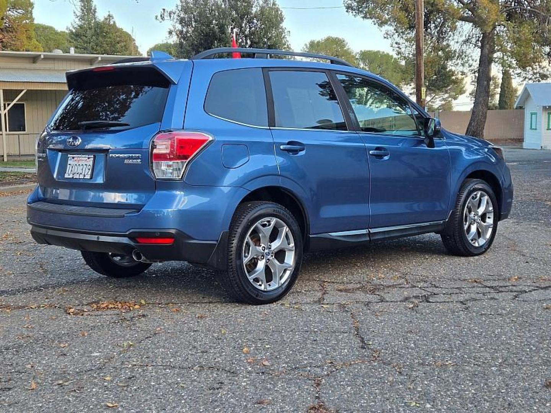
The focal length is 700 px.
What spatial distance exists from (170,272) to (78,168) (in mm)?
1597

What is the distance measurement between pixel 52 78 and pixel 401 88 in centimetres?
5623

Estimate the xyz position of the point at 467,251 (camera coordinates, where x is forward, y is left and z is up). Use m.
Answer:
(6.92, -1.90, -0.45)

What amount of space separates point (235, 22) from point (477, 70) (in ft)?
55.5

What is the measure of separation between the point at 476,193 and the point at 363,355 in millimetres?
3458

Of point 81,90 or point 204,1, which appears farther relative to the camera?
point 204,1

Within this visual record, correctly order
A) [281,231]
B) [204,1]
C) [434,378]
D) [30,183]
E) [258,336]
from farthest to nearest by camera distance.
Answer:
[204,1] > [30,183] > [281,231] > [258,336] > [434,378]

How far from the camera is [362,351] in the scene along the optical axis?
4078mm

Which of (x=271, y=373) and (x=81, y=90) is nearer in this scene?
(x=271, y=373)

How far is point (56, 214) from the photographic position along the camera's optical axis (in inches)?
201

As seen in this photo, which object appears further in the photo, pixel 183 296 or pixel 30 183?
pixel 30 183

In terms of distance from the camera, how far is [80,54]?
97.2 ft

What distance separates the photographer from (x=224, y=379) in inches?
143

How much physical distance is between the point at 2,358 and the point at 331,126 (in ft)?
10.1

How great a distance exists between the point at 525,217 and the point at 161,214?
23.1ft

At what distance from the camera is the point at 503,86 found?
60094 millimetres

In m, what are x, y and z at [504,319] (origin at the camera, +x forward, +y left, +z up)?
(4.73, -1.55, -0.77)

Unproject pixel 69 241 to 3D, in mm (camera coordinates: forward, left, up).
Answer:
(5016, 1484, -249)

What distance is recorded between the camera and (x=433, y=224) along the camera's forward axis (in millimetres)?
6590

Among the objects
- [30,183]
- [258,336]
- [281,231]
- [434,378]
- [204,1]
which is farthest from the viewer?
[204,1]

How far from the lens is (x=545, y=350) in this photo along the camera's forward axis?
4098 mm

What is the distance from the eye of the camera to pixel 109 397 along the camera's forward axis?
340 cm

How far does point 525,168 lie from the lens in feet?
71.1
